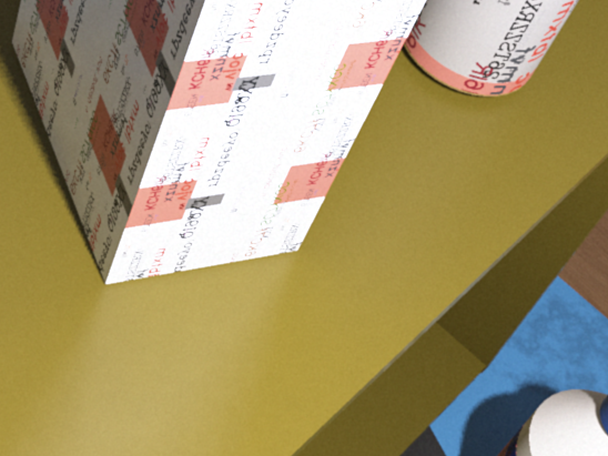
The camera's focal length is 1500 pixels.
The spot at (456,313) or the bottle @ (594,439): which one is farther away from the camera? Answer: The spot at (456,313)
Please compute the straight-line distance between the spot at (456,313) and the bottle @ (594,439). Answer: 16.8 cm
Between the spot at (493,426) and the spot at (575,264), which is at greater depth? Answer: The spot at (575,264)
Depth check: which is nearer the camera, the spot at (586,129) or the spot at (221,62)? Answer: The spot at (221,62)
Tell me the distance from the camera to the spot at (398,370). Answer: 81.1 cm
